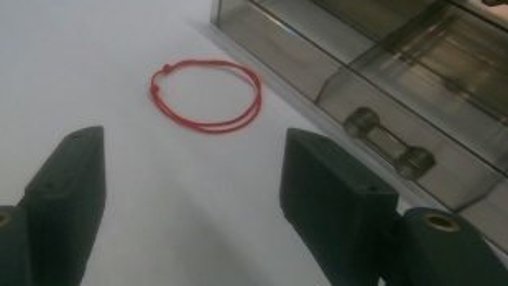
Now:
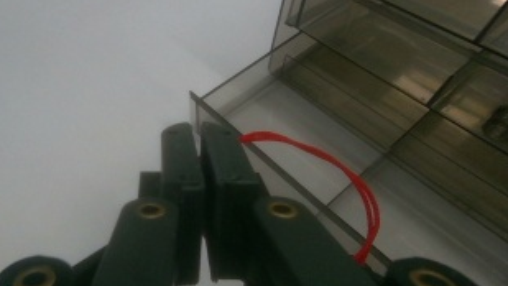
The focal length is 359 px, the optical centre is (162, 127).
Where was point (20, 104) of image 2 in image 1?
out of view
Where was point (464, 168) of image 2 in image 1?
[461, 51]
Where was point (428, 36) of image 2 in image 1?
out of view
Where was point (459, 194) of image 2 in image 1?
[453, 81]
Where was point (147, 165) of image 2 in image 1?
[169, 51]
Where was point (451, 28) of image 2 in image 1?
out of view
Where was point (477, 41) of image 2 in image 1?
out of view
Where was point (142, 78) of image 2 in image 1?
out of view
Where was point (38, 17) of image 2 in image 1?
out of view
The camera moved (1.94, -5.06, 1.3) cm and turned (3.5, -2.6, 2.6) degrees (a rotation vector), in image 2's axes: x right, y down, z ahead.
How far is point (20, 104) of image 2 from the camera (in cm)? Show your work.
In image 1: out of view, so can't triangulate
Estimated depth ≈ 22.1 cm
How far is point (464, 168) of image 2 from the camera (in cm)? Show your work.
In image 1: (461, 51)
Lens distortion: small
With the camera's turn undone = (461, 51) rotated by (-3.5, 2.6, -2.6) degrees = (482, 57)
Parallax in y = 57 - 168 = -111 px
Pixels from centre = 57 - 127 = -70 px
Depth = (focal length × move down - pixels from centre × move ahead) / parallax = (359 × (-5.06) - (-70) × 1.3) / (-111) = (-1816.54 - (-91)) / (-111) = -1725.54 / (-111) = 15.5 cm
